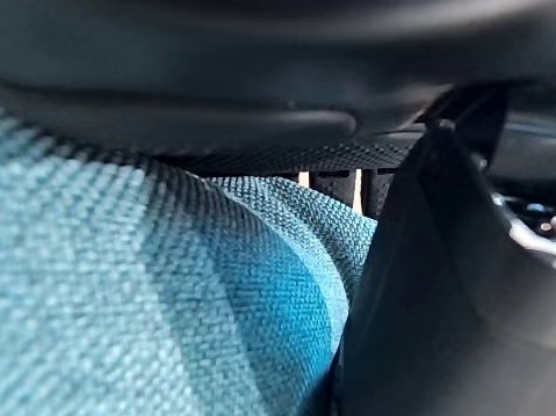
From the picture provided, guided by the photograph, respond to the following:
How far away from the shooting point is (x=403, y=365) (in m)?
0.077

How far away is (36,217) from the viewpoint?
2.52 inches

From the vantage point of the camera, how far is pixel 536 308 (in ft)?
0.191

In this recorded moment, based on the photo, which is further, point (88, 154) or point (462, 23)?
point (88, 154)

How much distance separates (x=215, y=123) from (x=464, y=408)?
0.076 m

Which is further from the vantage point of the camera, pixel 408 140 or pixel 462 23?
pixel 408 140

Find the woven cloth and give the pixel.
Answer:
(84, 344)

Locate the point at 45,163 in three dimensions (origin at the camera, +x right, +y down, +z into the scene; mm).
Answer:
(-42, -8, 66)

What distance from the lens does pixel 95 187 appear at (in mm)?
70

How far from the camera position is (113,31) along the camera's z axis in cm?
5.3

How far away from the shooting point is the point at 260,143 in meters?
0.074

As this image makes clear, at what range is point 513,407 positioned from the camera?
6.7cm

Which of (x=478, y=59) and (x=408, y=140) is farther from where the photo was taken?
(x=408, y=140)

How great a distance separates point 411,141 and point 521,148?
2.1 cm

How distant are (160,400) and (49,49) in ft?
0.207

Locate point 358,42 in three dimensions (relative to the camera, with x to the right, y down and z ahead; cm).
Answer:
(1.2, -2.6, 5.3)

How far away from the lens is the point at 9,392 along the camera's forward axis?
5.4cm

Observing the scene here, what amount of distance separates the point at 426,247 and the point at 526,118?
0.029 metres
